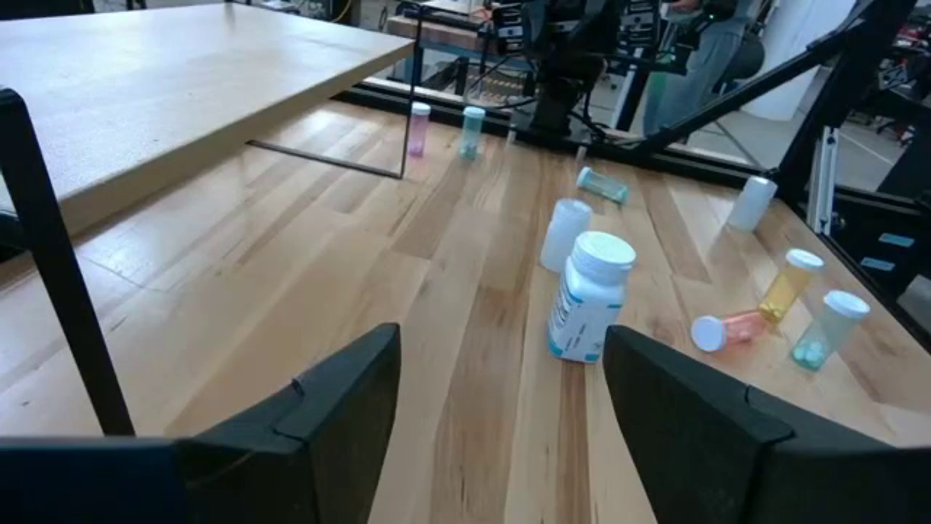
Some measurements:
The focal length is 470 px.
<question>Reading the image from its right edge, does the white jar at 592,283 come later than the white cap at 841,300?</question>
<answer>Yes</answer>
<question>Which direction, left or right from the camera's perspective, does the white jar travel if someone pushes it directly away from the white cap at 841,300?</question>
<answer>Left</answer>
